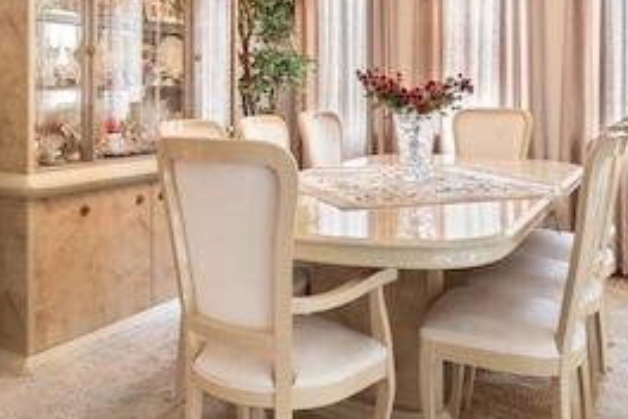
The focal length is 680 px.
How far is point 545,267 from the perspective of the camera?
2.68 meters

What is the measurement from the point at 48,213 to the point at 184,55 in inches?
54.2

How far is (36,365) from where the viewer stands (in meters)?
2.91

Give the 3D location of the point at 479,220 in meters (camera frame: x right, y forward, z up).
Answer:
(0.47, 2.06, -0.02)

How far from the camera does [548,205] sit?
240cm

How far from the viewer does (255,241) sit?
1.68m

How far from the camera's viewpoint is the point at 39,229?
9.36 ft

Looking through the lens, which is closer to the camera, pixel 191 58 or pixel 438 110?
pixel 438 110

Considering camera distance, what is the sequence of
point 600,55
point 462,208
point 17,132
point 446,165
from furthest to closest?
point 600,55, point 446,165, point 17,132, point 462,208

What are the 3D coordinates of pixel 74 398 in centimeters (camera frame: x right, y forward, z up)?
(-92, 267, -71)

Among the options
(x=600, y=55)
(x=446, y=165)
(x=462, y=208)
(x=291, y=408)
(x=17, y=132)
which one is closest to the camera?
(x=291, y=408)

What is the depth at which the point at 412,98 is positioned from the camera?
8.87ft

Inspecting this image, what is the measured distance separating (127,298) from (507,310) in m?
1.89

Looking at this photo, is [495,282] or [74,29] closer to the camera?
[495,282]

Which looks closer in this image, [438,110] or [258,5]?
[438,110]

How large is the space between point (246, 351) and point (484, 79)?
3.31m

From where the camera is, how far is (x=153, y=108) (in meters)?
3.76

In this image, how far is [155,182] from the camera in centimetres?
344

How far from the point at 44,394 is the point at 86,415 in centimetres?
28

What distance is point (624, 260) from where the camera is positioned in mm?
4475

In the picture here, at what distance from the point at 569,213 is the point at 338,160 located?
164 cm

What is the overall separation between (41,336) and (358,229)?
171 centimetres

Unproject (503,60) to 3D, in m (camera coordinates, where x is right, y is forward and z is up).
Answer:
(1.23, 4.52, 1.00)
